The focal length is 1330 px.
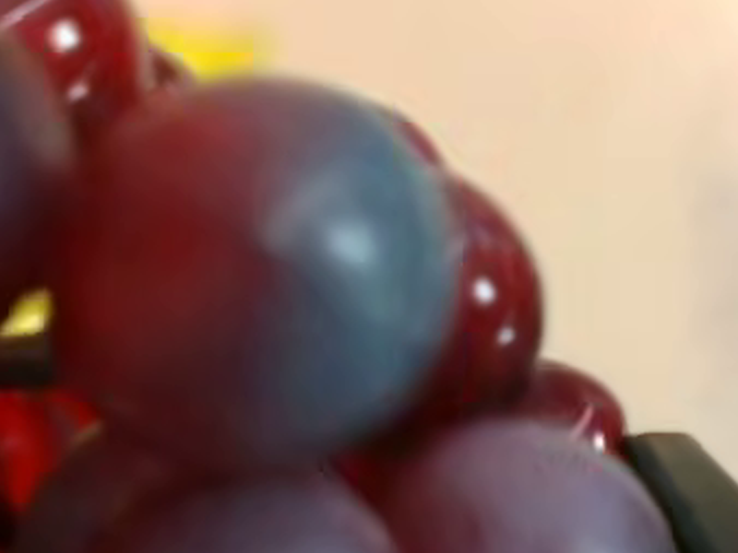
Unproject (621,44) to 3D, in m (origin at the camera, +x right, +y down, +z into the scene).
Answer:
(0.068, -0.062, 0.356)

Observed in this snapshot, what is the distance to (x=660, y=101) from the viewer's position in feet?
1.160

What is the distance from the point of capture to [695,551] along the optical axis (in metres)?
0.094

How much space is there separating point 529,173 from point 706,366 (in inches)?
2.67

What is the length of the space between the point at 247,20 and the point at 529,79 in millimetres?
77

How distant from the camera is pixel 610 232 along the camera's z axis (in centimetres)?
34.1

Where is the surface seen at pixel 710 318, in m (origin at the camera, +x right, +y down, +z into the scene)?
(0.089, 0.011, 0.347)

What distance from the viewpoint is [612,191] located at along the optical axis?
1.124ft

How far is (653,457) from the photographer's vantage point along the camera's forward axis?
111mm

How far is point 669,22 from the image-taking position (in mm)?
361

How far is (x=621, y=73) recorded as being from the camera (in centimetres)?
35.3

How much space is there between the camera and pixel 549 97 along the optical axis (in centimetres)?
34.4

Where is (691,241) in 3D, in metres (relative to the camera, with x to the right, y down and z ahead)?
(0.085, -0.009, 0.349)

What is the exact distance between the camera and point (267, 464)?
0.260ft
